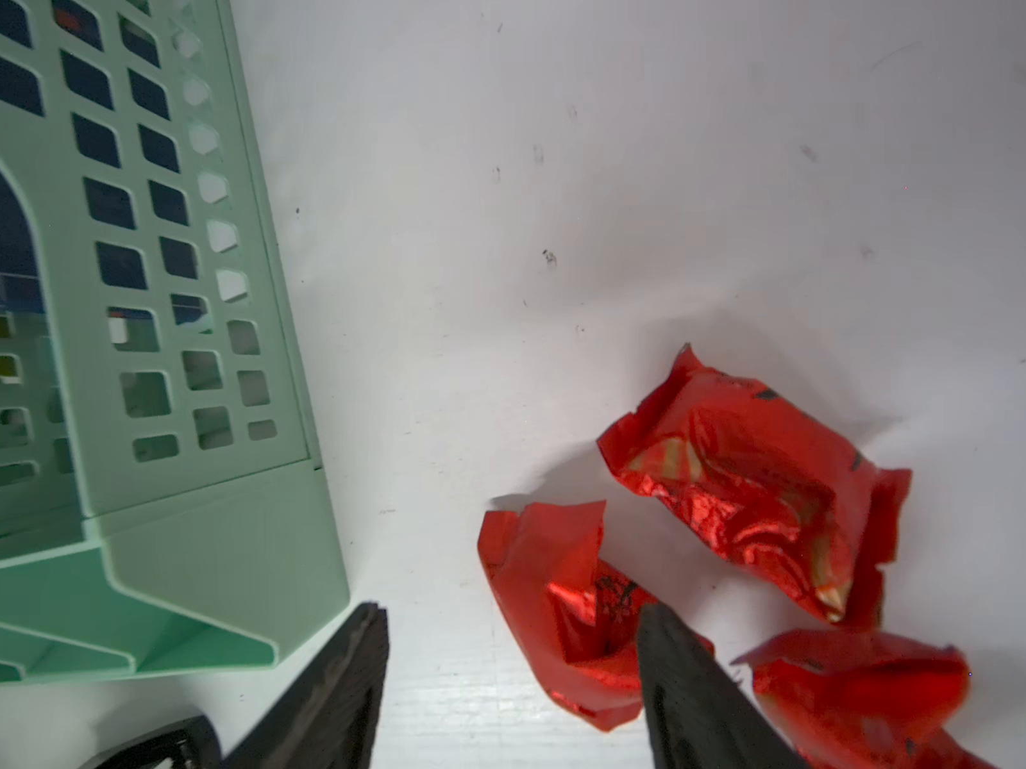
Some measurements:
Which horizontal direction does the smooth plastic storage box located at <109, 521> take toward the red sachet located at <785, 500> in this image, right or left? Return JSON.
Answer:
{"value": "right"}
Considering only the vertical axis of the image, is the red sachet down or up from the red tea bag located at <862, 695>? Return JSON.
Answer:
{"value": "up"}
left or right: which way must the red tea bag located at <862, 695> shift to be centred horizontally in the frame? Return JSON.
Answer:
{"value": "left"}
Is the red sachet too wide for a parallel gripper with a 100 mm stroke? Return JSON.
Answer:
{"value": false}
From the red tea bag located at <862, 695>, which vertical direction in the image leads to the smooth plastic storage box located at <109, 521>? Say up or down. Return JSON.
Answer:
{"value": "up"}
